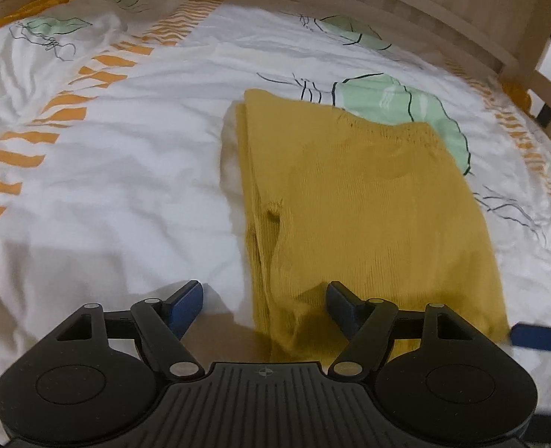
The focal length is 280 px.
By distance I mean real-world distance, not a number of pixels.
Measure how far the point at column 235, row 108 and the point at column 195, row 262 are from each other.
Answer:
~6.2 inches
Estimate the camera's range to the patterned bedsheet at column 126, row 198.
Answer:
~6.3 inches
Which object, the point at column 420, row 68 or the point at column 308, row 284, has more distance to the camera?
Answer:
The point at column 420, row 68
